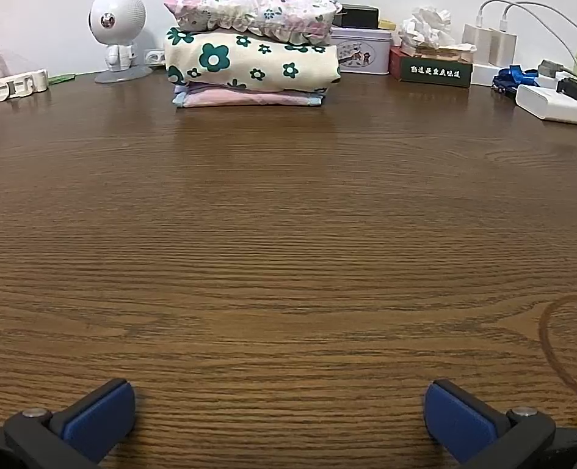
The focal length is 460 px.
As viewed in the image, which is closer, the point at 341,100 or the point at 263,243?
the point at 263,243

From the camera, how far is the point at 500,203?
0.952ft

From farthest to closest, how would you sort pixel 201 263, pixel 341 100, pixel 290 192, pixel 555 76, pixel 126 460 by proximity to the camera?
pixel 555 76 → pixel 341 100 → pixel 290 192 → pixel 201 263 → pixel 126 460

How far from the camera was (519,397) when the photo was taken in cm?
15.5

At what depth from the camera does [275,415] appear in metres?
0.152

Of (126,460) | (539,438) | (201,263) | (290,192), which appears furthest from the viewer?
(290,192)

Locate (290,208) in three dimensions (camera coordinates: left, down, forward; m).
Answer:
(-0.001, -0.016, 0.277)

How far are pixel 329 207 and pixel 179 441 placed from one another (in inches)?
6.76

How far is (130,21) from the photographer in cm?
55.9

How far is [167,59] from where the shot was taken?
0.425 metres

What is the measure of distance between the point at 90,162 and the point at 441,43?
48.1cm

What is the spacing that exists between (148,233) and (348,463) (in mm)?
170

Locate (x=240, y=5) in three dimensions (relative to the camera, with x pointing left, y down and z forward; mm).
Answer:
(44, -218, 398)

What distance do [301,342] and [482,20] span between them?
0.653 meters

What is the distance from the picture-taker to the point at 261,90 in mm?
442

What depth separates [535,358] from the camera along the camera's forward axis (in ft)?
0.567

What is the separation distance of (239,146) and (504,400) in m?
0.274

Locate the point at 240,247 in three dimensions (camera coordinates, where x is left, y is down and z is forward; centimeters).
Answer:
(2.5, 0.7, 23.9)

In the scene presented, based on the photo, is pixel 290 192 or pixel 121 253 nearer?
pixel 121 253

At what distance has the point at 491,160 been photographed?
357 millimetres

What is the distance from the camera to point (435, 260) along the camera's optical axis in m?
0.232

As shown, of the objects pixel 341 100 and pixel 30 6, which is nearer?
pixel 341 100

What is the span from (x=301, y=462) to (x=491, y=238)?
0.180m
